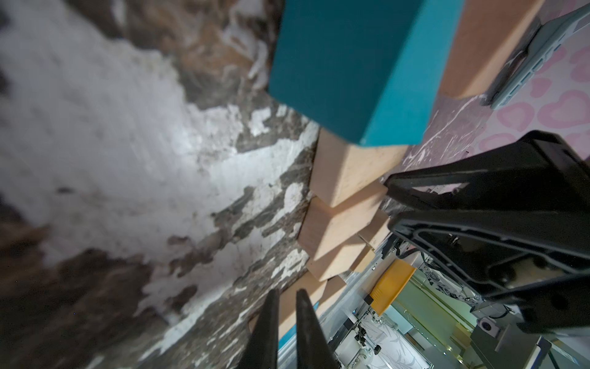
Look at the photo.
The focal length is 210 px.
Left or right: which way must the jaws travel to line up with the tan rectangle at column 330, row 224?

right

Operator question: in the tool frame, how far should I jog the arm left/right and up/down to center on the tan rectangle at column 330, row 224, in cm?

right by 1.9 and up by 2.9

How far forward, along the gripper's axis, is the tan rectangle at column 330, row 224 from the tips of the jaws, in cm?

1.5

